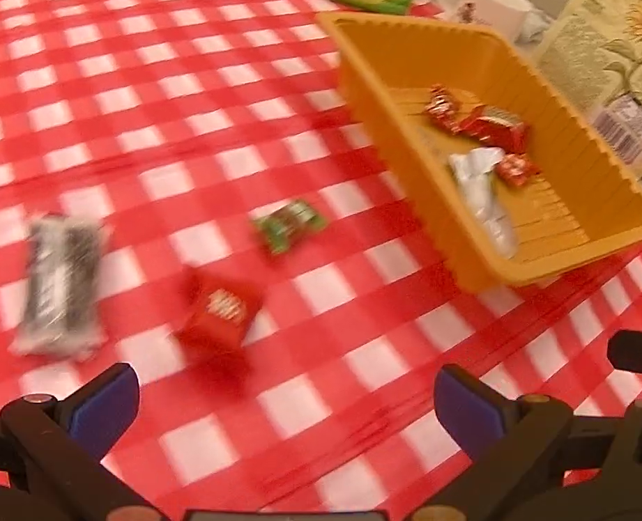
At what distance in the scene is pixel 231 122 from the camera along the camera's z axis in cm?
38.1

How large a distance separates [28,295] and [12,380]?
0.149 feet

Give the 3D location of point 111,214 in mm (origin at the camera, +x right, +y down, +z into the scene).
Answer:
(-129, -28, 302)

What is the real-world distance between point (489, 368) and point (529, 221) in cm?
15.6

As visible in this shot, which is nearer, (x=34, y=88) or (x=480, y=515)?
(x=480, y=515)

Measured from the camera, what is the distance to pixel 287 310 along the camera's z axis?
29.7 centimetres

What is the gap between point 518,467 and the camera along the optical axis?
0.07 m

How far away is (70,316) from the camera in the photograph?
0.776ft

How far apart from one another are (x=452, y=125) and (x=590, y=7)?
251mm

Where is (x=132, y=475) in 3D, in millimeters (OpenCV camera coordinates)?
(-86, 101, 217)

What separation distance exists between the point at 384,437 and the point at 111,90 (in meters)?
0.33

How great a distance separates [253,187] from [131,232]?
0.09 meters

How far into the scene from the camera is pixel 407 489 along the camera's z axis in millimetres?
247

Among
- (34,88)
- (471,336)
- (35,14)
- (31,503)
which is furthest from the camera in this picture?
(35,14)

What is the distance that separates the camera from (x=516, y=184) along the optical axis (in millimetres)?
412

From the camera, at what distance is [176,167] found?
0.34 meters

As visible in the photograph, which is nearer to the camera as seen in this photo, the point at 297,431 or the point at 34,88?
the point at 297,431

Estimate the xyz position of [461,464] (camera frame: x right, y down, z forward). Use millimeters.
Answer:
(78, 112, 262)

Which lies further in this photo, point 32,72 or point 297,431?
point 32,72

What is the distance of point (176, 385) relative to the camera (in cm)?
25.2

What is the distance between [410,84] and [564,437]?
438mm

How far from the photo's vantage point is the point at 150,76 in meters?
0.40

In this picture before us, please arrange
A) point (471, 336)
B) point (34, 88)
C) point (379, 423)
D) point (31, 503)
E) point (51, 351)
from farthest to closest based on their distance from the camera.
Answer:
point (34, 88) → point (471, 336) → point (379, 423) → point (51, 351) → point (31, 503)
